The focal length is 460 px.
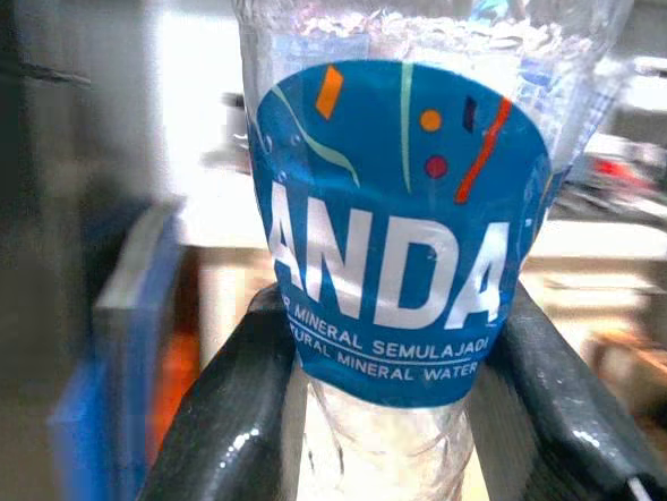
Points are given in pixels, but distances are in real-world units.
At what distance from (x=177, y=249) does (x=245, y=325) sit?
1.690ft

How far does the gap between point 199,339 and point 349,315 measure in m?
0.580

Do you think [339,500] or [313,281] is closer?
[313,281]

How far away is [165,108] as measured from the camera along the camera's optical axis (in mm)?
999

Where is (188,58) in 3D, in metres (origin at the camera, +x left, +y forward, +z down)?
(0.302, 0.972, -0.400)

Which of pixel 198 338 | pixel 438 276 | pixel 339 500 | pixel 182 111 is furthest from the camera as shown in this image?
pixel 182 111

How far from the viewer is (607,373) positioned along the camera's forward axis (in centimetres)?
76.3

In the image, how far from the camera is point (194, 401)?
62 millimetres

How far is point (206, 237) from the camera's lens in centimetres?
55.9

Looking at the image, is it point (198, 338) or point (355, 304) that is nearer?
point (355, 304)

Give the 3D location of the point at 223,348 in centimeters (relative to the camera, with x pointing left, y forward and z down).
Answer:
(1.6, 6.9, 1.5)

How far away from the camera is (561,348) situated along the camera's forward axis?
6.4cm

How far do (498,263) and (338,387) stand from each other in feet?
0.093

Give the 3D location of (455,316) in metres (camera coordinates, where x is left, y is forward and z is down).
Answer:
(-0.016, 0.060, 0.009)

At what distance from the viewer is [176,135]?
1019 millimetres

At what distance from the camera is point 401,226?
0.056 metres

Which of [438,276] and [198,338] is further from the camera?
[198,338]

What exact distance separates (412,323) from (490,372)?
2.0 cm

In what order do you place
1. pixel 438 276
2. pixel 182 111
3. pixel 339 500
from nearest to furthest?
1. pixel 438 276
2. pixel 339 500
3. pixel 182 111

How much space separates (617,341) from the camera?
753 millimetres

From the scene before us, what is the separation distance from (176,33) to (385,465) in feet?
3.416

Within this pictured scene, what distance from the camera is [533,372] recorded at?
61 mm
